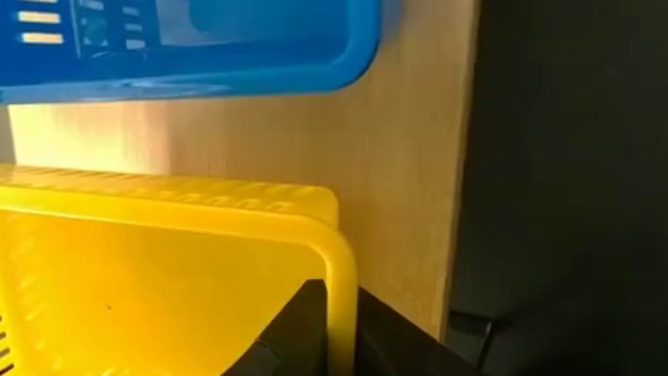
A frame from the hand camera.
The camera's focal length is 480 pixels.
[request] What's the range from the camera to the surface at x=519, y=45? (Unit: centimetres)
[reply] Estimated at 24.5 cm.
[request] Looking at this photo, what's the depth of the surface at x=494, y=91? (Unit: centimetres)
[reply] That's 25.3 cm.
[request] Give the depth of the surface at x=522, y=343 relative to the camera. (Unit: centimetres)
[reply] It's roughly 27.3 cm from the lens.
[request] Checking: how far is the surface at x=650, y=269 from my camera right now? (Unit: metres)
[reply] Close to 0.241 m.
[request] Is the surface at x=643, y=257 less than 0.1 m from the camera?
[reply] No.
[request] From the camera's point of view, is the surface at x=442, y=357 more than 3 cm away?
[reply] Yes.
